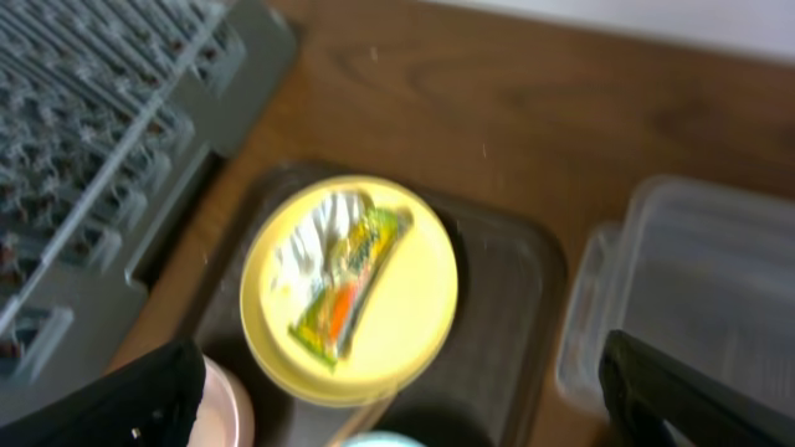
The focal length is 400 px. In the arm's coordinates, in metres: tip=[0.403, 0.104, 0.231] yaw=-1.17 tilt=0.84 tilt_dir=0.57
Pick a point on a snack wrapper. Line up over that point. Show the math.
Snack wrapper: at (321, 330)
Going straight down, the gripper lands at: (451, 382)
Offset right in the picture ≈ -0.106 m
Offset up in the picture ≈ 0.039 m
Picture right, in the arm's axes = (cos(yaw), sin(yaw)) = (cos(-1.17), sin(-1.17)) = (0.390, -0.921)
Picture up, in the arm's axes = (-sin(yaw), cos(yaw)) = (0.921, 0.390)
Move = offset right × picture right + offset up × picture up = -0.106 × (0.390, -0.921) + 0.039 × (0.921, 0.390) = (-0.005, 0.113) m
Target = tip + move = (0.403, 0.104) + (-0.005, 0.113) = (0.398, 0.217) m
Distance to move = √((-0.005)² + 0.113²) = 0.113 m
Lined up to begin with (within 0.02 m)? 0.113 ≥ 0.02, so no
